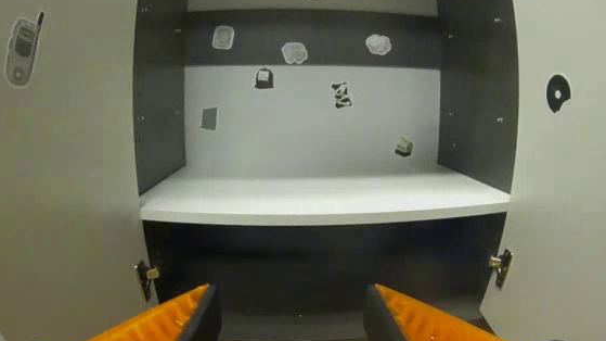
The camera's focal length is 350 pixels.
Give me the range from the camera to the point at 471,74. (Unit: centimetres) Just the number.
49.7
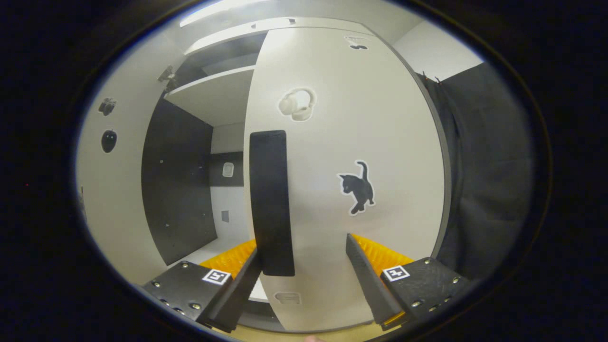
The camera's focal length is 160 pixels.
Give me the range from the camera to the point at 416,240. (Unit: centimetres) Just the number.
13.9
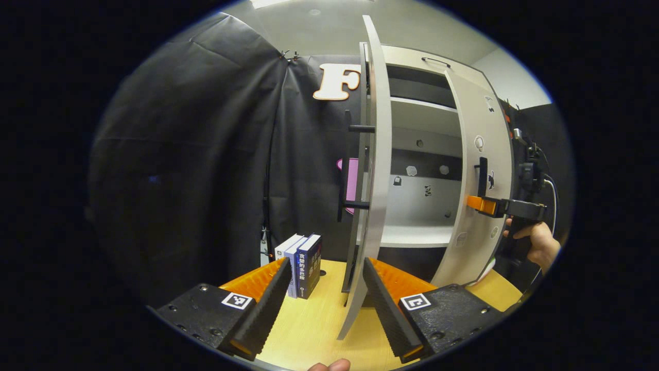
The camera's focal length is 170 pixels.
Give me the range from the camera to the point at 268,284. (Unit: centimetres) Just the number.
9.0
